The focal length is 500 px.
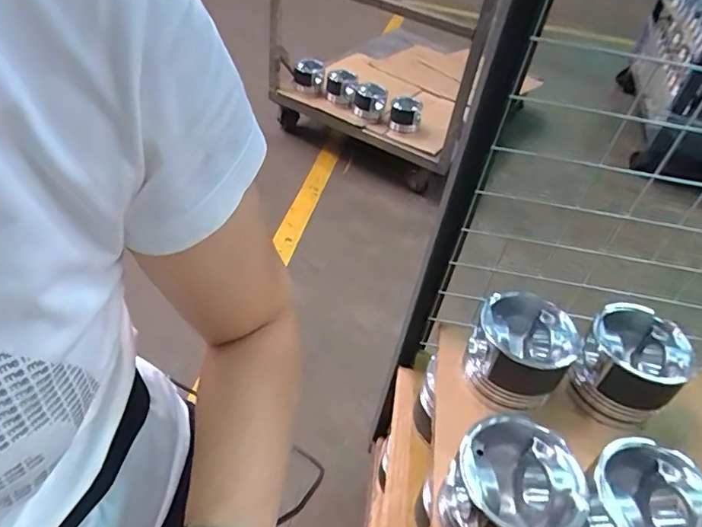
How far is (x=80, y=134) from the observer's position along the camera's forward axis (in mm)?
188

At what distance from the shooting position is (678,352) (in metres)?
0.581

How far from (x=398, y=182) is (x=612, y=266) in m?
1.131

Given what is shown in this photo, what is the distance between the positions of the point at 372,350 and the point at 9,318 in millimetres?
1101

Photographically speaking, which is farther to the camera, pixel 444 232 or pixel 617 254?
pixel 444 232

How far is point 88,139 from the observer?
0.191m

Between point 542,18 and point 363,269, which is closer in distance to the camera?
point 542,18

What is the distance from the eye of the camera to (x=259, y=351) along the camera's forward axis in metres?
0.341

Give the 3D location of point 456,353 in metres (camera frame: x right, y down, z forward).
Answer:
(0.135, 0.115, 0.642)

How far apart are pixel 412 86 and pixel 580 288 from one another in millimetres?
1381

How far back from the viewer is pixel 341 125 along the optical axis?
172.1cm

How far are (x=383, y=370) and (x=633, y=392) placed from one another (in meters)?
0.685

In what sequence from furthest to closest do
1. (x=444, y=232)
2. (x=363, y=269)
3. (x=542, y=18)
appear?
1. (x=363, y=269)
2. (x=444, y=232)
3. (x=542, y=18)

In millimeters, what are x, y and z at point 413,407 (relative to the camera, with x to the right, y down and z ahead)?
(86, 199, 694)

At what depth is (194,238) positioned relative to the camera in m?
0.259

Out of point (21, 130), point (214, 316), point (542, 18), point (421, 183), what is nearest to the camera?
point (21, 130)

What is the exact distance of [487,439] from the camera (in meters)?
0.512

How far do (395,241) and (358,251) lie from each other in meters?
0.125

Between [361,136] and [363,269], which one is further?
[361,136]

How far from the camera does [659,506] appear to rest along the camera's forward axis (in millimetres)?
470

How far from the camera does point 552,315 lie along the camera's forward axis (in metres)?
0.600

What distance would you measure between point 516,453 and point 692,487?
0.155 metres

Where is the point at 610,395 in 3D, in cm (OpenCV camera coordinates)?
(29.9, 15.2, 58.2)
